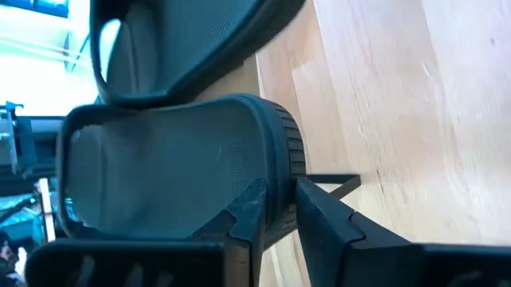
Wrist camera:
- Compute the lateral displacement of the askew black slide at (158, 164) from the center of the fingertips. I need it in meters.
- 0.077 meters left
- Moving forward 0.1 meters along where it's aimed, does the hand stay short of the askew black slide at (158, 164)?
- Nope
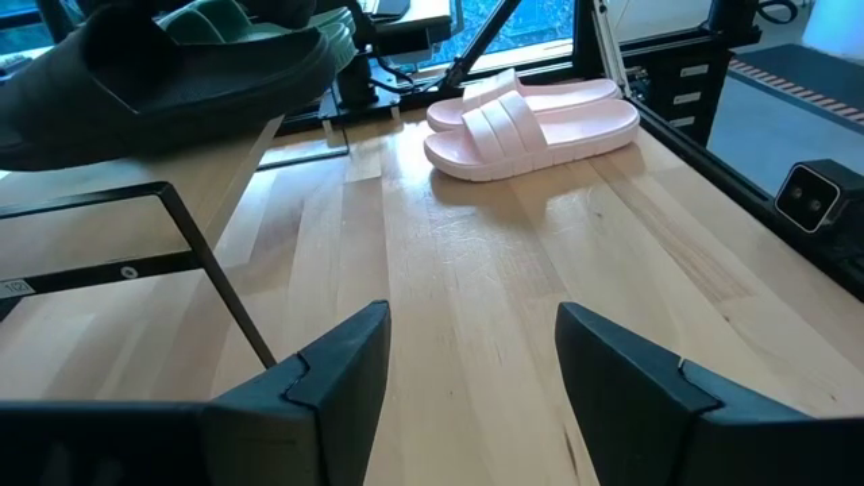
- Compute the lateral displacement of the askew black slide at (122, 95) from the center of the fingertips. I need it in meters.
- 0.206 meters left
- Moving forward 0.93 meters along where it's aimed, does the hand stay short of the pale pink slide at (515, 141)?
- Nope
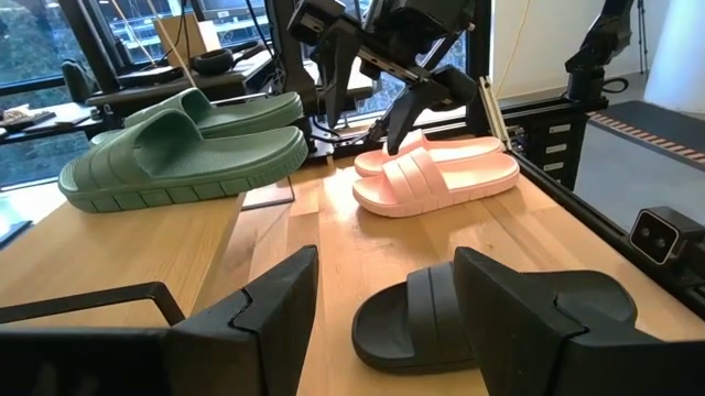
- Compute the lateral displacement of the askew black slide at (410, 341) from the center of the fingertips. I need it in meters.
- 0.036 meters right
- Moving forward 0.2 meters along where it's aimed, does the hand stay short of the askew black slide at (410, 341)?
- Nope
